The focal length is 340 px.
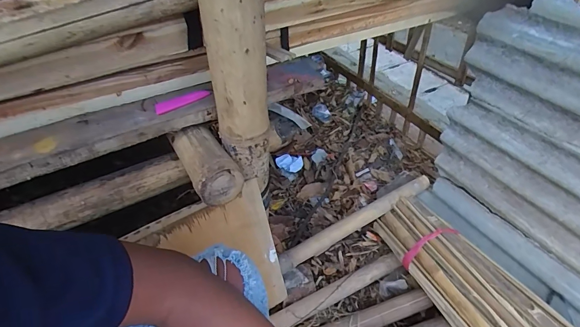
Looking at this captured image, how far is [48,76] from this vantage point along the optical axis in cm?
48.6

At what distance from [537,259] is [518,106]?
366mm

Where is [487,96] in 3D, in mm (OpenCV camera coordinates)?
(494, -167, 861)

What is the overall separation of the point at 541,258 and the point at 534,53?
18.64 inches

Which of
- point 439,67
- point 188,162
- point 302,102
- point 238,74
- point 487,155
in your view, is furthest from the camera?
point 302,102

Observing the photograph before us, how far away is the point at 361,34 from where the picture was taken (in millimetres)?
840

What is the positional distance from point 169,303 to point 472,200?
0.895m

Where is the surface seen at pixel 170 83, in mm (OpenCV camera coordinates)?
(-222, -148, 638)

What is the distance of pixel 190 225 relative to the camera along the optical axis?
0.620 metres

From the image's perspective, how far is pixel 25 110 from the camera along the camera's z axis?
0.550 m

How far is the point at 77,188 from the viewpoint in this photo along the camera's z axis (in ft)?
1.929

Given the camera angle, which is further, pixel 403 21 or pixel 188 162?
pixel 403 21

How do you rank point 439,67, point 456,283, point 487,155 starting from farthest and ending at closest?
point 439,67 → point 487,155 → point 456,283

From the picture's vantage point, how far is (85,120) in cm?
54.4

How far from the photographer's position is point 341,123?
1.476 meters

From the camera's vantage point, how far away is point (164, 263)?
32.0cm

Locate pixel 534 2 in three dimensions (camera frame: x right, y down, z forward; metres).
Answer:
(0.513, -0.336, 0.722)

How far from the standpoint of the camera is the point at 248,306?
0.355 meters

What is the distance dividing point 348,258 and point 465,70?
0.702 metres

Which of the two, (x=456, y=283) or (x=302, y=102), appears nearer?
(x=456, y=283)

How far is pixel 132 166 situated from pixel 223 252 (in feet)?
1.066

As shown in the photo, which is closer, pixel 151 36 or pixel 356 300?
pixel 151 36

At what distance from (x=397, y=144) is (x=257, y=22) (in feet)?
3.441
